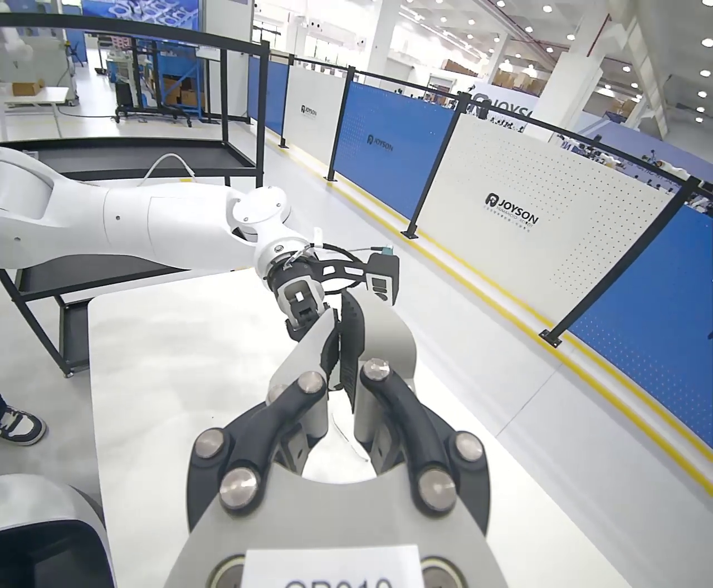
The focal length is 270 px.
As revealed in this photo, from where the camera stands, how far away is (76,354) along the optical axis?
2.713 feet

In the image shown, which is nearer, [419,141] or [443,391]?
[443,391]

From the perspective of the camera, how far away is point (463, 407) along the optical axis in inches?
20.68

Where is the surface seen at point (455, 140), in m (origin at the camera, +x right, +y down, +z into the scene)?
(0.628, -0.862, 1.533)

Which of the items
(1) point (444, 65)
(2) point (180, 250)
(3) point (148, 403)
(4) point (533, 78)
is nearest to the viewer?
(2) point (180, 250)

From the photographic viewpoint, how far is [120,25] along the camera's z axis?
0.575 m

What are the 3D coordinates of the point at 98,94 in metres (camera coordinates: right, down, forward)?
(-3.103, -2.407, 3.050)

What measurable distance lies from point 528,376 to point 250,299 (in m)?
1.459

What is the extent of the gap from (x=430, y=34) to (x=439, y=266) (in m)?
4.124

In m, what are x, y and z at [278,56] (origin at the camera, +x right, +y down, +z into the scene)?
(-0.722, -2.412, 2.678)

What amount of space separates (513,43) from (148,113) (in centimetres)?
493.7

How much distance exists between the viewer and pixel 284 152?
291.5 centimetres

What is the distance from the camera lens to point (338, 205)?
2296 mm

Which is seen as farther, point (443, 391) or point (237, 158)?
point (237, 158)

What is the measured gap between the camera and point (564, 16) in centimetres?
267.1

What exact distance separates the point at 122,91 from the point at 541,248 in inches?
170.09

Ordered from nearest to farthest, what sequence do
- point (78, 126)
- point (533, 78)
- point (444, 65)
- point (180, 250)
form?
point (180, 250)
point (78, 126)
point (533, 78)
point (444, 65)

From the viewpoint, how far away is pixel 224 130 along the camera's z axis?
1.078 metres

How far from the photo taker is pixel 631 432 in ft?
4.142

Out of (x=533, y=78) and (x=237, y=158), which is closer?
(x=237, y=158)

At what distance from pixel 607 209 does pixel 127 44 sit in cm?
458.8

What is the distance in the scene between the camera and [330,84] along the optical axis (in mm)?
2186

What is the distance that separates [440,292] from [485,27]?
4293 mm
